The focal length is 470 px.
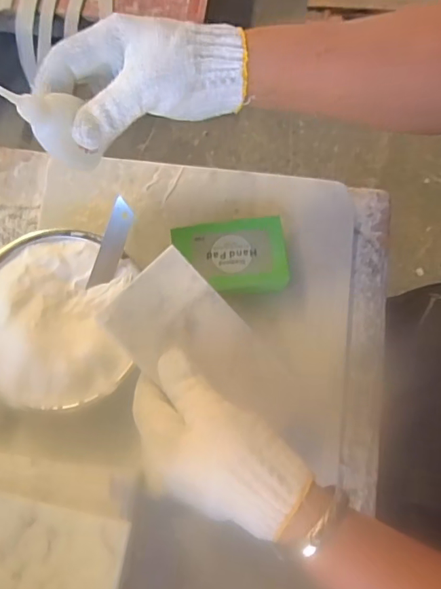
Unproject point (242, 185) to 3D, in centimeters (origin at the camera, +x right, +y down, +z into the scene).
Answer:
(1.8, -9.9, 45.5)

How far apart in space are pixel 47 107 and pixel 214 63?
0.11 m

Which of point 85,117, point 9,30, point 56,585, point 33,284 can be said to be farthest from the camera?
point 9,30

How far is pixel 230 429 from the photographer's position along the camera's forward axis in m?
0.28

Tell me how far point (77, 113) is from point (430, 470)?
0.41 meters

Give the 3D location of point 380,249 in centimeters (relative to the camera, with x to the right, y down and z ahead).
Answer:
(14.4, -3.8, 45.4)

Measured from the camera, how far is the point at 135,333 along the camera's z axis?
1.039ft

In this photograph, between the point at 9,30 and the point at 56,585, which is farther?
the point at 9,30

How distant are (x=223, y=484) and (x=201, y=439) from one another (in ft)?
0.09

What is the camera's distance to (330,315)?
42.1 centimetres

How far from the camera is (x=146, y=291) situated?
1.071ft

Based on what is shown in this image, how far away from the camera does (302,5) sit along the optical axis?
1.74 meters

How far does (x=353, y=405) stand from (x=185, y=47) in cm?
29.4

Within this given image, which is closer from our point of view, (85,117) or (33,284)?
(85,117)

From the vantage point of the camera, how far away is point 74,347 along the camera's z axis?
346 mm

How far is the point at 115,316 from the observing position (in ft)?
1.04

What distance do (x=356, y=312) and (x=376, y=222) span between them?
0.303 ft

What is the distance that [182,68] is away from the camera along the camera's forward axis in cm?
32.0

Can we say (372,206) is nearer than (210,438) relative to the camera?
No

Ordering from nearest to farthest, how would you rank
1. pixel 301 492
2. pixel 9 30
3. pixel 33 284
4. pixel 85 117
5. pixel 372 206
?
pixel 301 492
pixel 85 117
pixel 33 284
pixel 372 206
pixel 9 30

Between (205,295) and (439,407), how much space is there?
25.3 cm

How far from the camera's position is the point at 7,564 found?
190 millimetres

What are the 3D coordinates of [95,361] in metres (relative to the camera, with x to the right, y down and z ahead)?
(-0.095, 0.052, 0.345)
